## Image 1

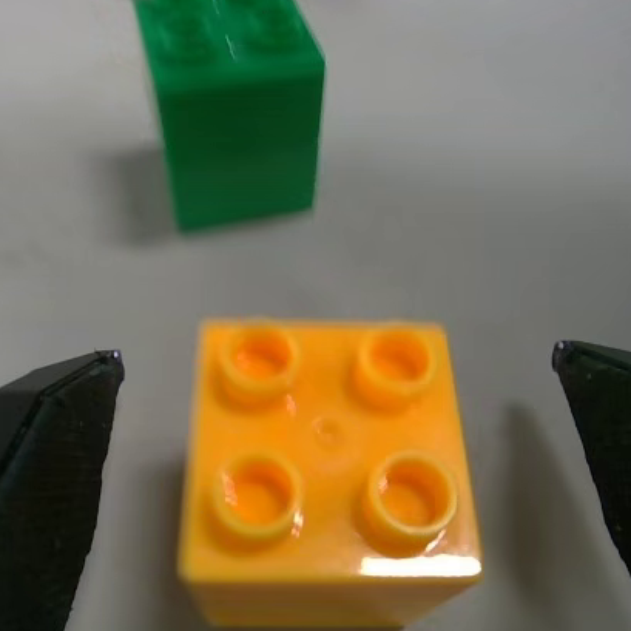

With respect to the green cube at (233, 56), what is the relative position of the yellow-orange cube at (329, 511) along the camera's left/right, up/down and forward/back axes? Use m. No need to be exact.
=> 0.01 right, 0.07 down, 0.04 back
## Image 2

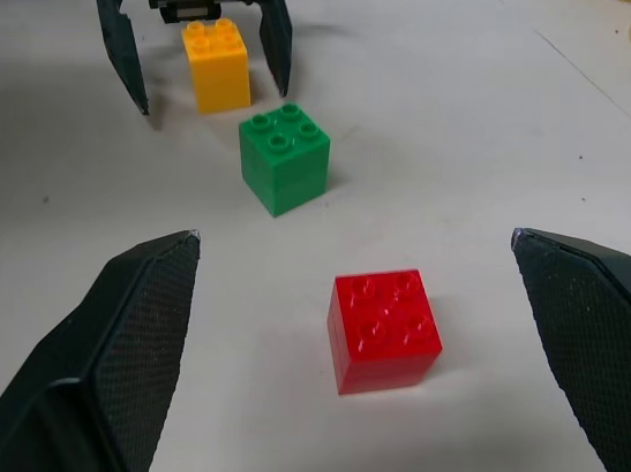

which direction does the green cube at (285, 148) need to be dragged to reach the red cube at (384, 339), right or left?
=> right
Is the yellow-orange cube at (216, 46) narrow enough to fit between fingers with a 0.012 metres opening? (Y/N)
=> N.
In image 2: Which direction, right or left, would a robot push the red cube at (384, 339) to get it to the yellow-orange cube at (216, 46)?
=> left
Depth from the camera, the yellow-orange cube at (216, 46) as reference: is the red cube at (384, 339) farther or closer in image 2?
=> closer
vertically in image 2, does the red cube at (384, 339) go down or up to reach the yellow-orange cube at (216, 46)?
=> up
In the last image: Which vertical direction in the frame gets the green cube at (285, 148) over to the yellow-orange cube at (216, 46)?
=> up
